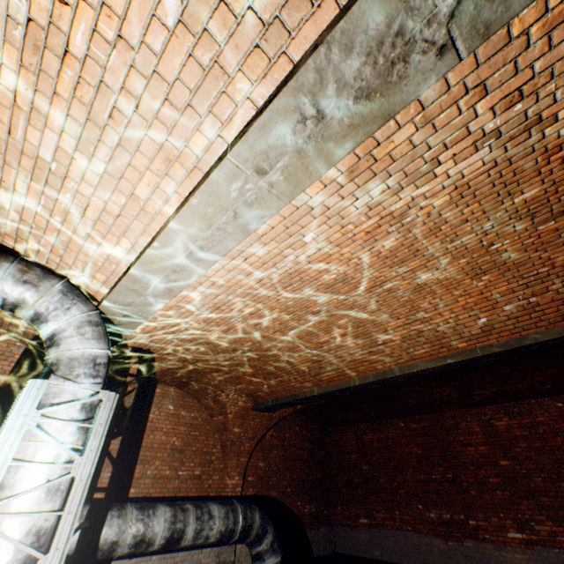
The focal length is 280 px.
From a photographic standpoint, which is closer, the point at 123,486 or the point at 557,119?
the point at 557,119

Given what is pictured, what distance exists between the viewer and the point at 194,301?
149 inches

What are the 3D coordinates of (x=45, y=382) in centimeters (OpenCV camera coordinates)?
(-225, 95, 268)

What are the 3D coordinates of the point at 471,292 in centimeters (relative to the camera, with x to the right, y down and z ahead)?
(261, 14, 389)

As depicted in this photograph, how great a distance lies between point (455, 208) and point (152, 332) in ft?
14.6

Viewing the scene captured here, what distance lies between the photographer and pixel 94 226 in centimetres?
270

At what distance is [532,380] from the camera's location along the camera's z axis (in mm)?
6973

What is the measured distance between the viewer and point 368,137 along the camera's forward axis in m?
1.74

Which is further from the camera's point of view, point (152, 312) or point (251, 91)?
point (152, 312)

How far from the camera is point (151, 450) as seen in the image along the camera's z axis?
7.00m

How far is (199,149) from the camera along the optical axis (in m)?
1.99

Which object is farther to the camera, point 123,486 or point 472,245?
point 123,486

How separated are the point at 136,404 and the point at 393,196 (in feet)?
25.3

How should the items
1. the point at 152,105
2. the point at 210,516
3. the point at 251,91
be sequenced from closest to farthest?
the point at 251,91, the point at 152,105, the point at 210,516

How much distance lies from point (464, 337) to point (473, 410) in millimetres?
5470

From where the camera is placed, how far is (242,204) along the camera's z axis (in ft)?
7.09

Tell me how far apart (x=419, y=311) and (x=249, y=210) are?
131 inches

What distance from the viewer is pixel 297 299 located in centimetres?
413

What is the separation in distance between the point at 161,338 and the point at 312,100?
14.7ft

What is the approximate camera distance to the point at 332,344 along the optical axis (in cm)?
535

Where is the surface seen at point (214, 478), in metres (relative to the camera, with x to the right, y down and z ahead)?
(-1.86, 5.42, 7.76)

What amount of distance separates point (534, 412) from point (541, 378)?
1.28 meters

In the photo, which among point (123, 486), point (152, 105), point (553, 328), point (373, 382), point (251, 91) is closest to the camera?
point (251, 91)
